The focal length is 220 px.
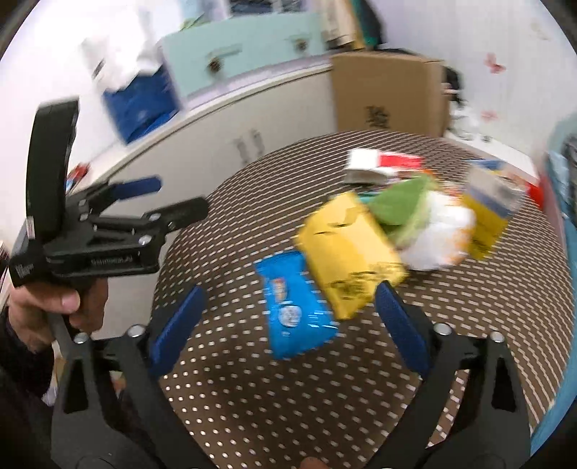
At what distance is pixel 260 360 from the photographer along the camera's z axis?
0.510ft

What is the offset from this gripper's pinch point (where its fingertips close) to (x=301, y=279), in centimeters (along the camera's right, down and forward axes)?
(0.9, 1.4, 6.8)

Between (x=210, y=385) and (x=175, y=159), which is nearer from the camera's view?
(x=210, y=385)

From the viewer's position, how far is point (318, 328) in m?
0.16

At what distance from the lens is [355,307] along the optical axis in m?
0.15

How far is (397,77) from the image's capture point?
62.3 centimetres

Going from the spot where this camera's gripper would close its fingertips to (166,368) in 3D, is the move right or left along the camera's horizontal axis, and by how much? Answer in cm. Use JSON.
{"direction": "left", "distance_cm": 4.7}

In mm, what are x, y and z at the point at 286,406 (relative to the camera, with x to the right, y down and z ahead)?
(-3, 138, 125)

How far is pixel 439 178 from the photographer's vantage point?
26.4 cm

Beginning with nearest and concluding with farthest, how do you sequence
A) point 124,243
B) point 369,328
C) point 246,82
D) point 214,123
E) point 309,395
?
point 124,243
point 309,395
point 369,328
point 214,123
point 246,82

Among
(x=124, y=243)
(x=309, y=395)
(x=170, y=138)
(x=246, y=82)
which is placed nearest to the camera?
(x=124, y=243)

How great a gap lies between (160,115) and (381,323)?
79.5 centimetres

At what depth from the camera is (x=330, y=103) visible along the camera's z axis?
0.92 metres

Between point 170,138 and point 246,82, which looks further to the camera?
point 246,82

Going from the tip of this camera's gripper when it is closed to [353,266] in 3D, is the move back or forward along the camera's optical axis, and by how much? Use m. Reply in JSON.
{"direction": "forward", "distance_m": 0.023}

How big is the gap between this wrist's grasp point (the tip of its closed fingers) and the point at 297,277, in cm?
7.2

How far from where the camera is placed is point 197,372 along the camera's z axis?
15.1 centimetres

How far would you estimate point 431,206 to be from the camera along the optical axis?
0.534 ft

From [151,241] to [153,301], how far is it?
161 mm

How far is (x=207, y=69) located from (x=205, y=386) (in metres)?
0.81

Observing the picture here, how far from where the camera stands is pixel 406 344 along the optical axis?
72 mm

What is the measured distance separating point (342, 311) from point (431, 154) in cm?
31.0

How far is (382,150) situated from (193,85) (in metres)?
0.62

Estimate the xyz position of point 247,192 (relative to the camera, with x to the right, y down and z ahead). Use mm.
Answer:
(-63, -45, 320)

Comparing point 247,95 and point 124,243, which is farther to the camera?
point 247,95

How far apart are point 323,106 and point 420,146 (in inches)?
27.42

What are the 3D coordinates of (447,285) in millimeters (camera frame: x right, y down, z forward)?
(146, 58, 163)
